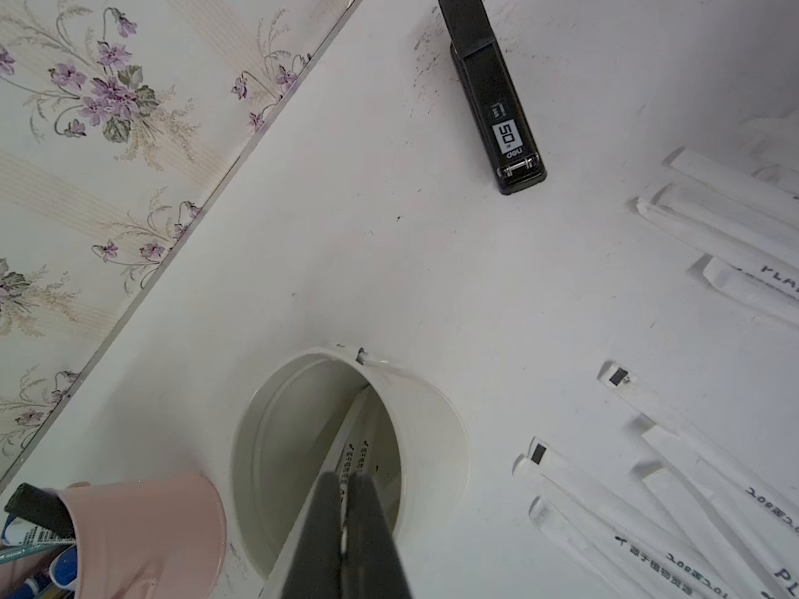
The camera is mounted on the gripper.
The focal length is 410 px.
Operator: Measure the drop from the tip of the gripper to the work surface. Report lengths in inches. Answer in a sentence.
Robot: The drop is 7.4 inches.
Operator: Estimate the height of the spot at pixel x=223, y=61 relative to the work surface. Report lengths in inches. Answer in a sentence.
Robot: It's 2.2 inches up.
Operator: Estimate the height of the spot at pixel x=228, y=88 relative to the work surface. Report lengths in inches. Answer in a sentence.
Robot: Its height is 1.4 inches.
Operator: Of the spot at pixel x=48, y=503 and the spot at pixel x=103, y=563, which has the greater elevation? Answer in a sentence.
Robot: It's the spot at pixel x=48, y=503.
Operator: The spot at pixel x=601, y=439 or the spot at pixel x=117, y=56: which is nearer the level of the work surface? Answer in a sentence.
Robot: It's the spot at pixel x=601, y=439.
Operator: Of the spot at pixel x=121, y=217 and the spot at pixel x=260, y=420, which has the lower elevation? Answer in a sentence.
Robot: It's the spot at pixel x=121, y=217.
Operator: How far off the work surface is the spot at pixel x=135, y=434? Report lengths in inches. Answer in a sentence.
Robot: Its height is 0.0 inches.
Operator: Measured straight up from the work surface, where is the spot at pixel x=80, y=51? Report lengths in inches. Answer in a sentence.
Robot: Its height is 6.0 inches.
